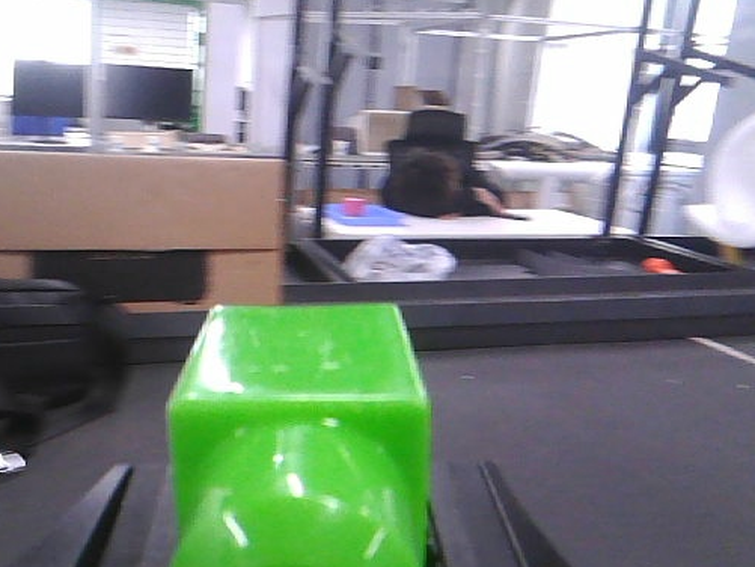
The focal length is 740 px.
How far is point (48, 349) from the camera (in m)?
0.846
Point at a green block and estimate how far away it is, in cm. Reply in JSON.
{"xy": [297, 471], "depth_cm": 8.6}
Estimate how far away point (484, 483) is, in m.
0.107
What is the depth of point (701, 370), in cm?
110.3
